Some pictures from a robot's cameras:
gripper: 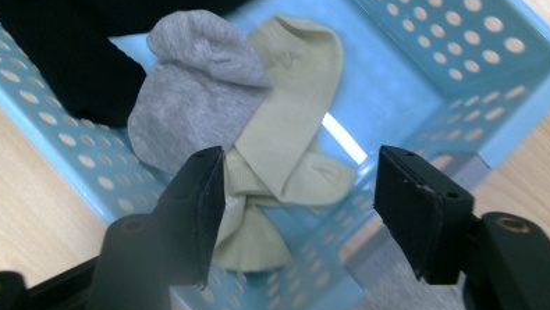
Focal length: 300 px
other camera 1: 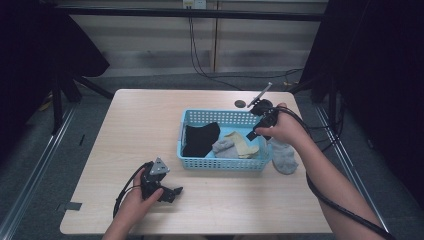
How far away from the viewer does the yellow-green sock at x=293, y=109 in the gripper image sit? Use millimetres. about 209 mm
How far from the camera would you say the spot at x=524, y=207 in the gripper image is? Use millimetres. about 220 mm
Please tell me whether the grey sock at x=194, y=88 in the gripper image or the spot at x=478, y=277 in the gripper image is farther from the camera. the grey sock at x=194, y=88 in the gripper image
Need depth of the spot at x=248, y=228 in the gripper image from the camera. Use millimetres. about 198 mm
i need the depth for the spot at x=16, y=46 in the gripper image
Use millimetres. about 181 mm
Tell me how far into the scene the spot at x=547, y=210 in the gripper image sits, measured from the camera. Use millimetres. about 219 mm
